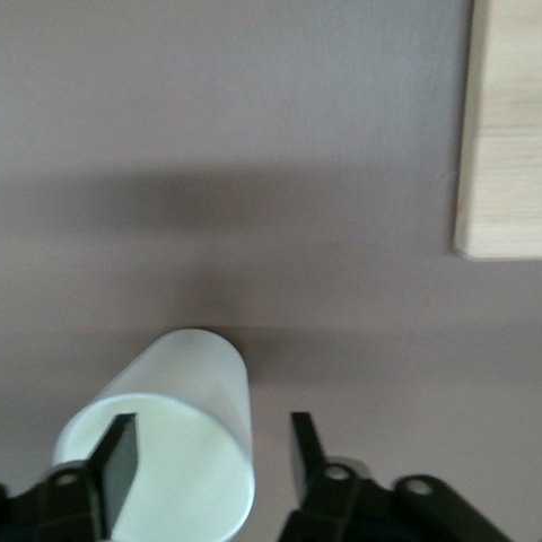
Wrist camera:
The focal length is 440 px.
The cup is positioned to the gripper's left.
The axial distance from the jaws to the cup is 0.9 cm.
